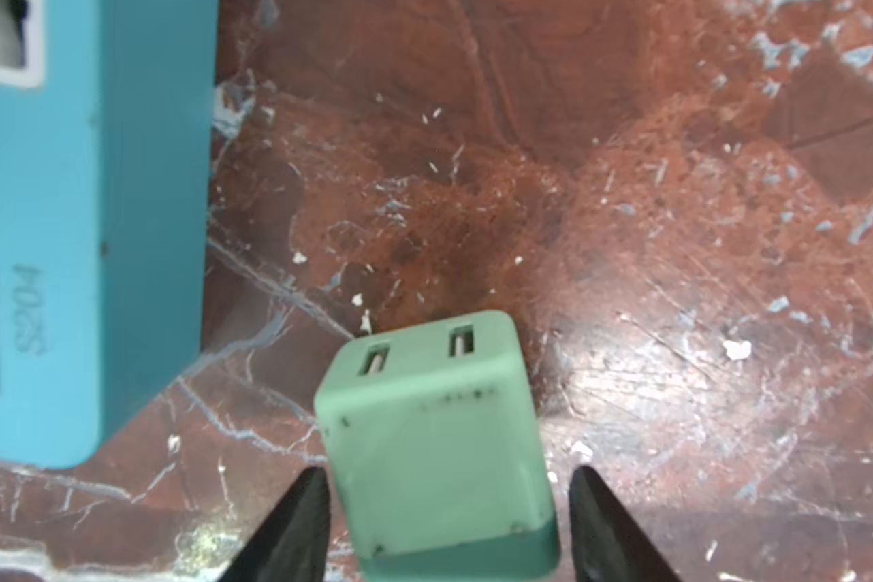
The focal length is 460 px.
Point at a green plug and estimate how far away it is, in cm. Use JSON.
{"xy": [422, 395], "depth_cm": 8.1}
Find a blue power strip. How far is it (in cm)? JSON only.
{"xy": [5, 203], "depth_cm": 6.9}
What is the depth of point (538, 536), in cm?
8.5
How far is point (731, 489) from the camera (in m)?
0.115
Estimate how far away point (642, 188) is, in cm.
9.7
